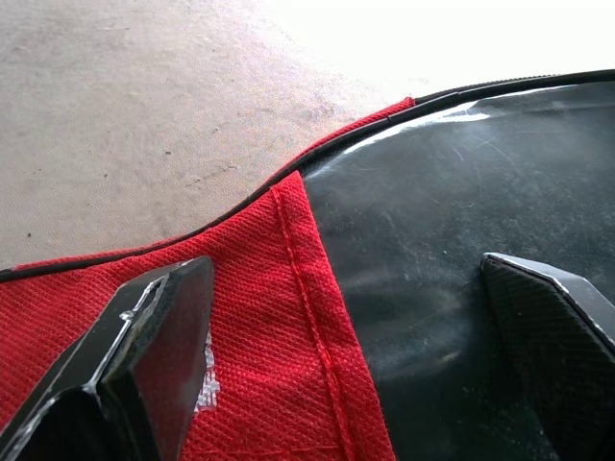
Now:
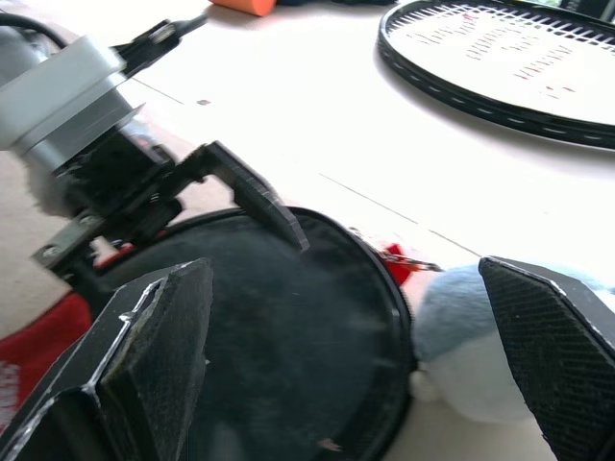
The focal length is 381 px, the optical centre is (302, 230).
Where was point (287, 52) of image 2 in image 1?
out of view
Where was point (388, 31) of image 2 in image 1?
out of view
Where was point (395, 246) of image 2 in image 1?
out of view
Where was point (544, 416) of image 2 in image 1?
on the gripper
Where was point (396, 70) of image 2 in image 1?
out of view
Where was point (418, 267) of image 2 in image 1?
out of view
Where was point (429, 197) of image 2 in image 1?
out of view
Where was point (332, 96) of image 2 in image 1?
out of view
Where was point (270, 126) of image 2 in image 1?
out of view
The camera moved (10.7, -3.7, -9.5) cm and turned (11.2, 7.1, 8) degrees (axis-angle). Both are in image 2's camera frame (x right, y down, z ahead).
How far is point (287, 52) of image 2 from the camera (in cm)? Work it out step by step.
In image 1: out of view, so can't triangulate
Estimated depth ≈ 39.3 cm
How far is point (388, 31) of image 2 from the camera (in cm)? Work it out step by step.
In image 1: out of view, so can't triangulate
Estimated depth ≈ 40.7 cm
